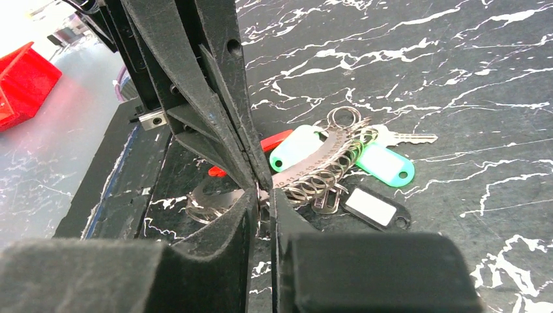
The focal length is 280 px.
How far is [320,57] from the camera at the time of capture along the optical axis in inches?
11.94

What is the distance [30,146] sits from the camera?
18.98 inches

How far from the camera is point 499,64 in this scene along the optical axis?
0.702 feet

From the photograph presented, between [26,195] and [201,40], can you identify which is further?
[26,195]

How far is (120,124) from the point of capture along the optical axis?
1.290ft

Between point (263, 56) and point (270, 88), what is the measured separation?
0.07 meters

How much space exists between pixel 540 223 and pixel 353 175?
0.345ft

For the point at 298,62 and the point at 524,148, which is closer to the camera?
the point at 524,148

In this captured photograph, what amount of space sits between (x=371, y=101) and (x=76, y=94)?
0.55 m

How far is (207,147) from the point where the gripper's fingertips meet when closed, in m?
0.06

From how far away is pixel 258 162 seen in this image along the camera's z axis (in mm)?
155

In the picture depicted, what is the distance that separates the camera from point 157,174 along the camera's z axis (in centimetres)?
30.2

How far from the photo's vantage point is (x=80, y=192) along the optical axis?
1.099 feet

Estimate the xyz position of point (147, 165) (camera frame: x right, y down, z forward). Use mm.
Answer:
(-148, 7, 320)

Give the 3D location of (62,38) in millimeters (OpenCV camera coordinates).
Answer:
(-586, -331, 763)

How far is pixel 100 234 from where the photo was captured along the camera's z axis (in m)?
0.28

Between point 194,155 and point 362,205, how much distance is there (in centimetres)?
17.8

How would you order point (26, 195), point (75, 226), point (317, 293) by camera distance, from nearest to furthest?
1. point (317, 293)
2. point (75, 226)
3. point (26, 195)

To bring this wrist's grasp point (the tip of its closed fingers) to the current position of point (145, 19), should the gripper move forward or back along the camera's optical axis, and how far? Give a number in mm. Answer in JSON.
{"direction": "back", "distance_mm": 22}

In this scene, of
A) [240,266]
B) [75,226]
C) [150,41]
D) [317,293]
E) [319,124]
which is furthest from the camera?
[75,226]

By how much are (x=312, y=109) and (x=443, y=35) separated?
0.442 ft

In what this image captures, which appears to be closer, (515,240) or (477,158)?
(515,240)

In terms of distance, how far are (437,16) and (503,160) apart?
0.552ft

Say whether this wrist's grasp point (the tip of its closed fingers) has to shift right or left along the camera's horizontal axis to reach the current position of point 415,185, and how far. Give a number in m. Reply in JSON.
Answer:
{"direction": "right", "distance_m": 0.100}

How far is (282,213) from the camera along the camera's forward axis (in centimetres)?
10.1

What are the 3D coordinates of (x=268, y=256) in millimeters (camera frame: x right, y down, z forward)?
(-6, 68, 199)

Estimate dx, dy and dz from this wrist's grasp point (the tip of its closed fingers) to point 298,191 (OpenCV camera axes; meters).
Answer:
(0.021, 0.002, 0.025)
